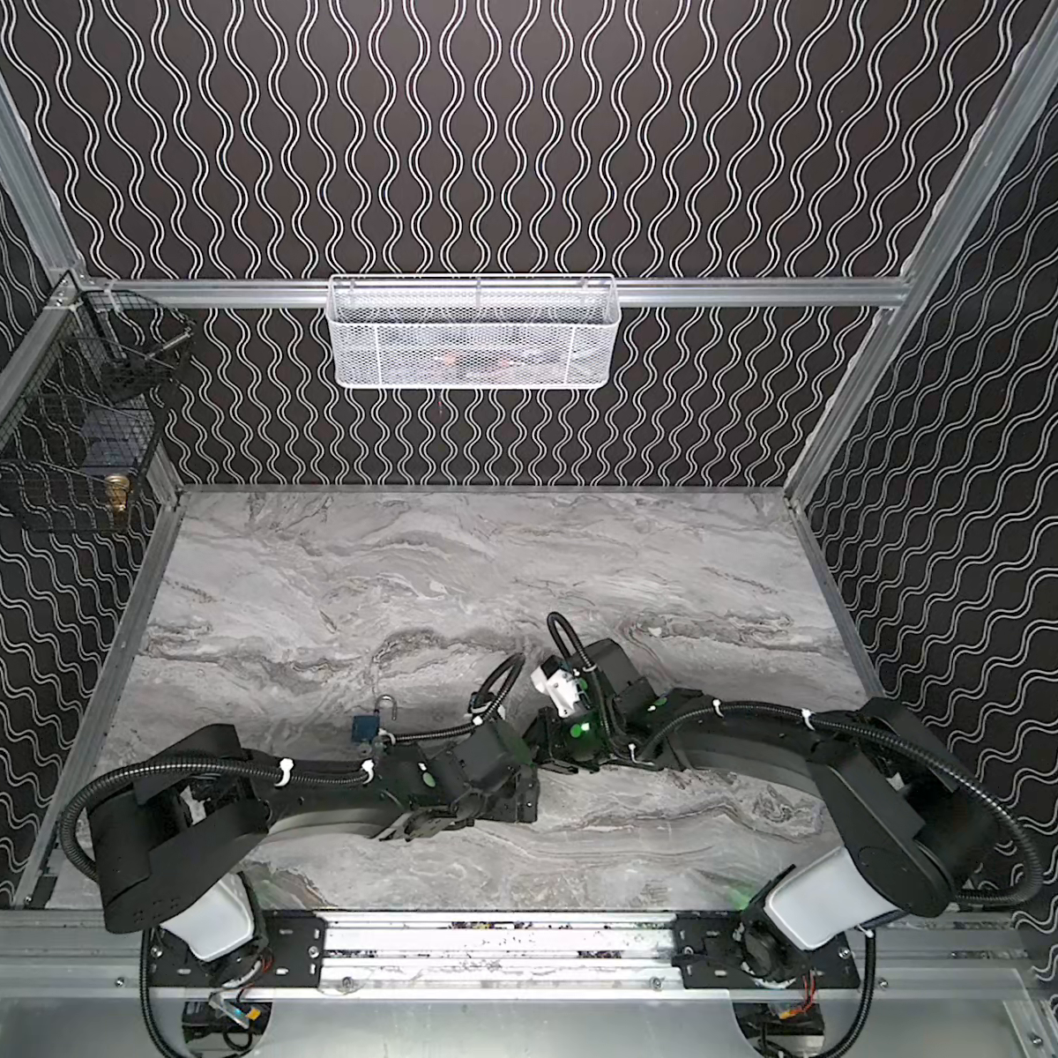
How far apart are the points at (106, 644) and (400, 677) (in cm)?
48.9
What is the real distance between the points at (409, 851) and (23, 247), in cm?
92.2
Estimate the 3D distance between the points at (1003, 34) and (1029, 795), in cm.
85.3
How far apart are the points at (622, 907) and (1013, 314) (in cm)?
84.5
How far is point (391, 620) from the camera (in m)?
1.049
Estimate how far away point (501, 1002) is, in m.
0.733
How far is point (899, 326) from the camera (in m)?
0.964
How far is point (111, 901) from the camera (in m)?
0.433
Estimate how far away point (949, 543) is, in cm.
86.8
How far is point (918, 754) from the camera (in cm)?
44.0
